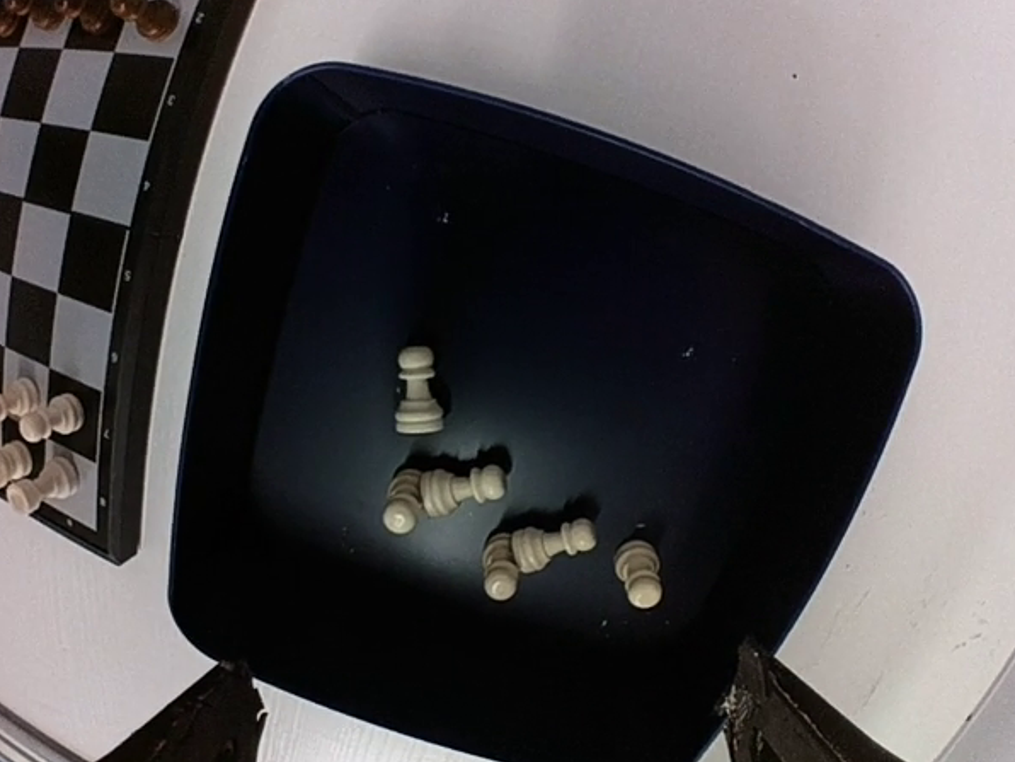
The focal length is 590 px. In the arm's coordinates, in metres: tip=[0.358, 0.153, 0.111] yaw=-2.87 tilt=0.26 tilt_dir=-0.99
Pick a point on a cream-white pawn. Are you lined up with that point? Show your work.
Cream-white pawn: at (533, 546)
Spot straight below the gripper: (514, 482)
Gap right in the picture ≈ 0.007 m
Gap up in the picture ≈ -0.017 m
Picture right, in the arm's axes = (cos(yaw), sin(yaw)) = (cos(-2.87), sin(-2.87)) = (-0.963, -0.268)
Picture up, in the arm's axes = (-sin(yaw), cos(yaw)) = (0.268, -0.963)
Move = gap right * picture right + gap up * picture up = 0.007 * (-0.963, -0.268) + (-0.017) * (0.268, -0.963) = (-0.011, 0.014) m
New position = tip + move = (0.358, 0.153) + (-0.011, 0.014) = (0.347, 0.167) m
Distance to move = sqrt((-0.011)^2 + 0.014^2) = 0.018 m
Lined up (within 0.02 m)? 0.018 < 0.02, so yes
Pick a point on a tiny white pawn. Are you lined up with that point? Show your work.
Tiny white pawn: at (636, 558)
Spot straight below the gripper: (514, 482)
Gap right in the picture ≈ 0.042 m
Gap up in the picture ≈ -0.024 m
Picture right, in the arm's axes = (cos(yaw), sin(yaw)) = (cos(-2.87), sin(-2.87)) = (-0.963, -0.268)
Picture up, in the arm's axes = (-sin(yaw), cos(yaw)) = (0.268, -0.963)
Move = gap right * picture right + gap up * picture up = 0.042 * (-0.963, -0.268) + (-0.024) * (0.268, -0.963) = (-0.047, 0.012) m
New position = tip + move = (0.358, 0.153) + (-0.047, 0.012) = (0.311, 0.165) m
Distance to move = sqrt((-0.047)^2 + 0.012^2) = 0.049 m
Lined up (within 0.02 m)? 0.049 >= 0.02, so no
